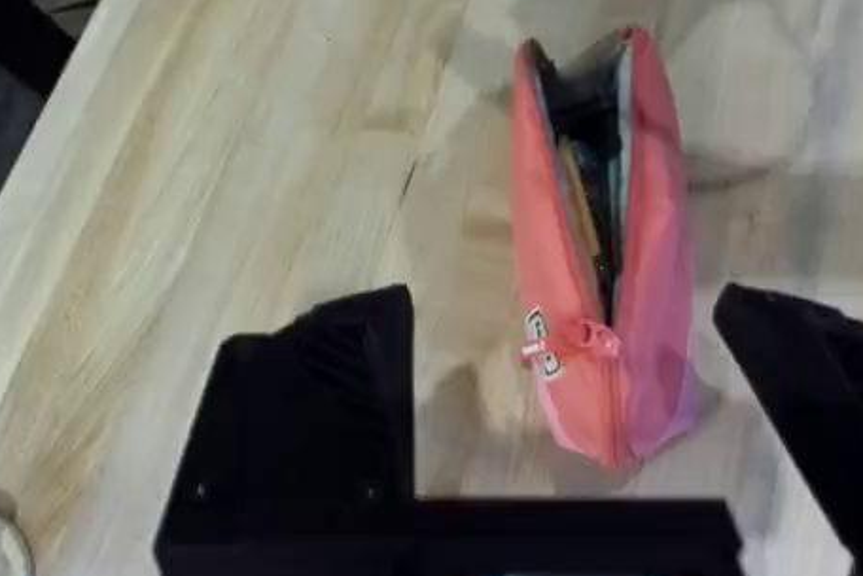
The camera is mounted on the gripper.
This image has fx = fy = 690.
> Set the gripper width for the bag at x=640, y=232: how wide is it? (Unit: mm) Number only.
86
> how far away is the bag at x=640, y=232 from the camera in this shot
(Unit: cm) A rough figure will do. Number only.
33
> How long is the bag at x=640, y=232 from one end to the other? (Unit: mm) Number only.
241
